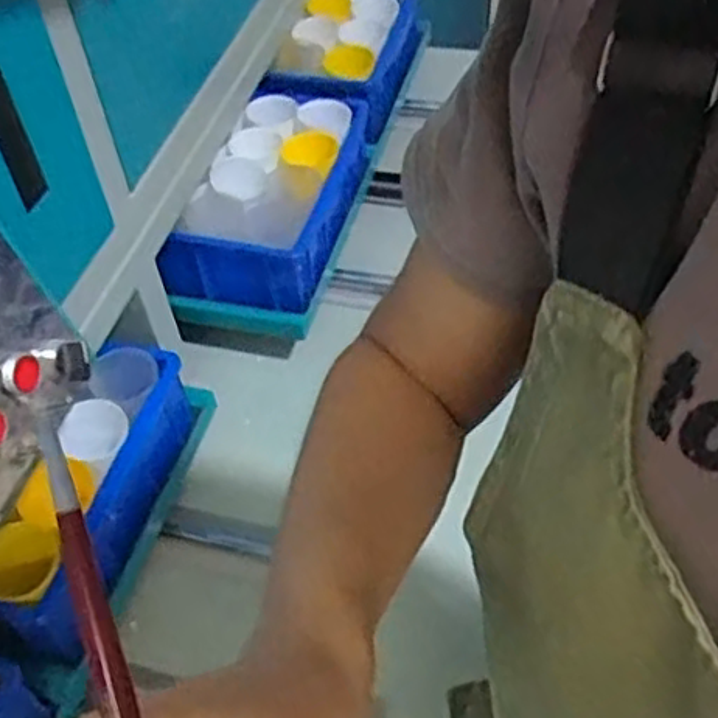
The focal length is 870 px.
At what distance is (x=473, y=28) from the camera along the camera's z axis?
1.499m

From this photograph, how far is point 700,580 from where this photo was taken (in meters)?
0.237

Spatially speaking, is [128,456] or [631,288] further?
[128,456]

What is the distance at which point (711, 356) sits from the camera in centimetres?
23.1

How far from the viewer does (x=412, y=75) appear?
3.870 ft

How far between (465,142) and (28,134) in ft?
1.485

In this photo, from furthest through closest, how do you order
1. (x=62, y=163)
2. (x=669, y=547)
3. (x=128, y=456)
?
1. (x=128, y=456)
2. (x=62, y=163)
3. (x=669, y=547)

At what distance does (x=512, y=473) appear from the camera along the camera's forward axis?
12.24 inches

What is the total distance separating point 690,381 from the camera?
9.29 inches

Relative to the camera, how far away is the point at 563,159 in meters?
0.261

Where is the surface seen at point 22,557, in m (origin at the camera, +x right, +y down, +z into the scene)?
(-0.273, 0.161, 0.697)

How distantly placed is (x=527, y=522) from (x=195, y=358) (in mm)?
699

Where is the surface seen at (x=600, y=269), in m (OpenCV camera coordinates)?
(0.070, -0.026, 0.255)

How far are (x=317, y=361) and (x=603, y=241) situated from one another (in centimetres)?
75.2

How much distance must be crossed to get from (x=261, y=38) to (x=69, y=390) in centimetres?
58.7

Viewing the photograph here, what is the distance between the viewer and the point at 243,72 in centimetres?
99.1

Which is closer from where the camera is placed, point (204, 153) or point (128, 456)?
point (128, 456)

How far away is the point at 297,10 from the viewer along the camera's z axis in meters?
1.093

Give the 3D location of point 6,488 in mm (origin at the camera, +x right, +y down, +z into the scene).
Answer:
(-229, 84, 559)

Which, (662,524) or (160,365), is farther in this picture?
(160,365)

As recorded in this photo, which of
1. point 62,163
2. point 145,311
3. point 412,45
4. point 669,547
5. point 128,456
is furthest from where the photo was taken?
point 412,45

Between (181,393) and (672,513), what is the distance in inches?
24.75

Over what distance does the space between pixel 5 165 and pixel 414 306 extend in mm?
388
